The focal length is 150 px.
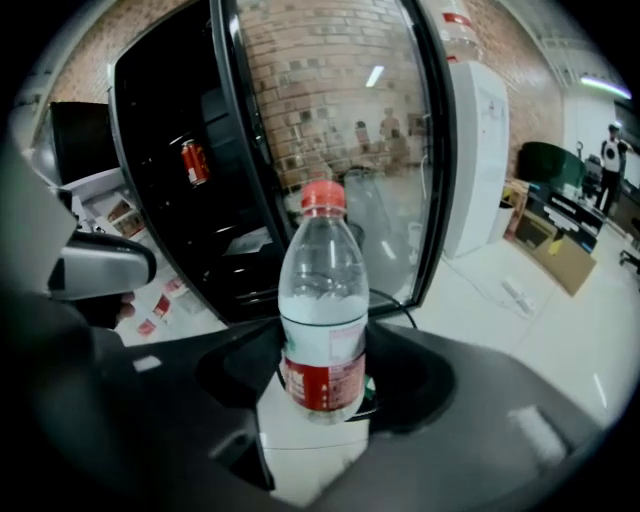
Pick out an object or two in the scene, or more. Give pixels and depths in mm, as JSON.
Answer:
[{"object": "red-capped bottle", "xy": [322, 301], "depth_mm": 77}]

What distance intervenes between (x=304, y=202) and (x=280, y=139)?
64.3 centimetres

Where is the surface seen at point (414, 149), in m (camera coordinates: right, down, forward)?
(0.174, -0.193, 0.226)

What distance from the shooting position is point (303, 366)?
0.255ft

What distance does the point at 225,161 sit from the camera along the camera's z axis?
48.1cm

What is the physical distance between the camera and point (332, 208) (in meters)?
0.10

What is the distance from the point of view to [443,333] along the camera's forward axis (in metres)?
0.38

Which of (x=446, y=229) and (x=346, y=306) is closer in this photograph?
(x=346, y=306)

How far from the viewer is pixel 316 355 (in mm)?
76

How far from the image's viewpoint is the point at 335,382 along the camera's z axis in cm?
7.5

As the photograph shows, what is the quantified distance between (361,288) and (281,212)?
22.6 centimetres

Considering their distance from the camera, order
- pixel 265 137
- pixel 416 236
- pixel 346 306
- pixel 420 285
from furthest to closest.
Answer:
pixel 420 285
pixel 416 236
pixel 265 137
pixel 346 306

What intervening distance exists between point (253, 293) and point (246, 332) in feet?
1.68

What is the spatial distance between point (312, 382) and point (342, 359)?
24mm

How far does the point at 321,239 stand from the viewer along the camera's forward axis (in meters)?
0.09

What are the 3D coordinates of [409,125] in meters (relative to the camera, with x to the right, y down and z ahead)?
(0.157, -0.228, 0.201)

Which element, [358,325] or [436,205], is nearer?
[358,325]

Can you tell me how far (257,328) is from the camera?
2.75 inches
